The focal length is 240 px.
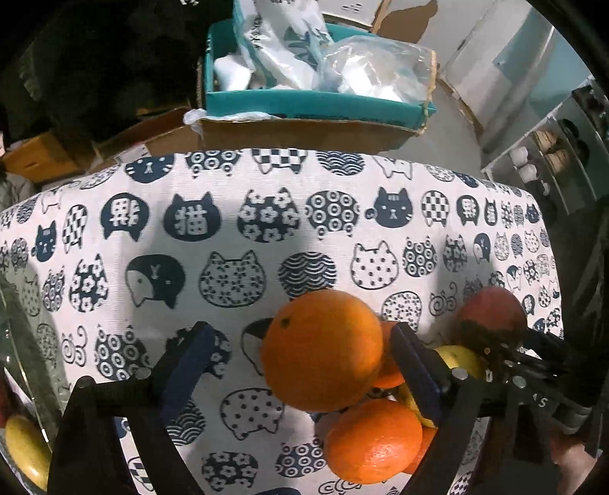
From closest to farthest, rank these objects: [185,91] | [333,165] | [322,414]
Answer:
[322,414] → [333,165] → [185,91]

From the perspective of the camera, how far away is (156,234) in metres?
0.131

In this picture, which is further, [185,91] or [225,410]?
[185,91]

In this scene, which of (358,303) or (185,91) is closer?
(358,303)

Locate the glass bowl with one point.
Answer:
(27,345)

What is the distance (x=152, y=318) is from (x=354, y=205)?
0.513 ft

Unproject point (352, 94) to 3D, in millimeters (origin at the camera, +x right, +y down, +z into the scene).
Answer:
(67, -214, 278)

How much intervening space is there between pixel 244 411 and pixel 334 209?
0.487 ft

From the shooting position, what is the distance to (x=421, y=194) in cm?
19.0

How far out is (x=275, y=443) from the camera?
11.6 centimetres

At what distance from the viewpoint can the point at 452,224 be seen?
0.663 feet

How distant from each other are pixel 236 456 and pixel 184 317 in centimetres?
9.9

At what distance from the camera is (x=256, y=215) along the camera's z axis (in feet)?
0.511

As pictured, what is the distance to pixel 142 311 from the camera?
4.41 inches

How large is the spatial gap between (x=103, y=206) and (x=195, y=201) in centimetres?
6.9

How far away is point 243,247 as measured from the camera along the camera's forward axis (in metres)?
0.149

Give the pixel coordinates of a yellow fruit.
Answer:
[23, 445]

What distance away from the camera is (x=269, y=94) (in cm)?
22.9

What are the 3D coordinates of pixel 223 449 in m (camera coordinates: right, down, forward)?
(-0.051, 0.126, 0.103)
